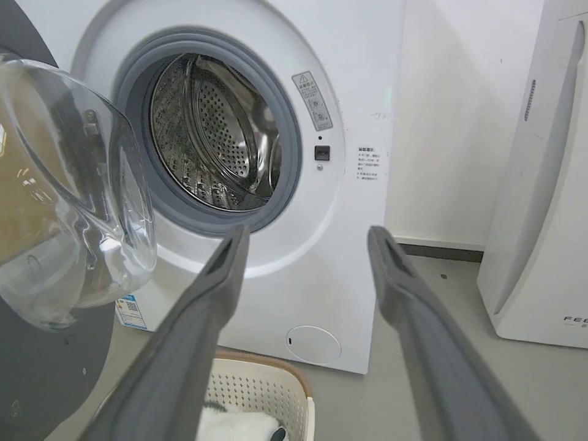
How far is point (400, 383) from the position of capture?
61.7 cm

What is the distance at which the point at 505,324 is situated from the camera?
66.7 centimetres

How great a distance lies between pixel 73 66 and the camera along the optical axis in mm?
478

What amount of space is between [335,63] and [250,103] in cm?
49.3

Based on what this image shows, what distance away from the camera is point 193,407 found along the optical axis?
0.211 feet

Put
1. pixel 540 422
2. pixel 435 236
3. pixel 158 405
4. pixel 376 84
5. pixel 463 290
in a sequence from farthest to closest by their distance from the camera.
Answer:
pixel 435 236 → pixel 463 290 → pixel 540 422 → pixel 376 84 → pixel 158 405

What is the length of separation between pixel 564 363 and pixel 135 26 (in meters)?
1.037

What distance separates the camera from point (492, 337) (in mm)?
704

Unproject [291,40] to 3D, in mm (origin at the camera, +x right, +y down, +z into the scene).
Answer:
(-3, -233, 384)

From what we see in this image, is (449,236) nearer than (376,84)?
No

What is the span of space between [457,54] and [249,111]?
1.833 feet

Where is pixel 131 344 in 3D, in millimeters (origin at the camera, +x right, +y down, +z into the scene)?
(-392, 301, 740)

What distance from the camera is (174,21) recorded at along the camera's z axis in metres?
0.418

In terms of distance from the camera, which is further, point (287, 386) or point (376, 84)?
point (287, 386)

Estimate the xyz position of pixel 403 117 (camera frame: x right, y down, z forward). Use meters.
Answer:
(0.310, -0.291, 0.832)

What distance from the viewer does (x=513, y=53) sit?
27.67 inches

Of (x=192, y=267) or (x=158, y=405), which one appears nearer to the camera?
(x=158, y=405)

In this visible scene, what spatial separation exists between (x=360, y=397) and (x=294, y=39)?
0.641 metres

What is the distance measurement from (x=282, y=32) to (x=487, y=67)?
63.2 centimetres

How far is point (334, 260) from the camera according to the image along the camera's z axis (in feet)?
1.638

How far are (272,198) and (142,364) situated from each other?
441 millimetres

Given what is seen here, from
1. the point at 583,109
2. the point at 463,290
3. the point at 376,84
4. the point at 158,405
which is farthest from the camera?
the point at 463,290

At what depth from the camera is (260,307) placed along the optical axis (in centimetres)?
59.6
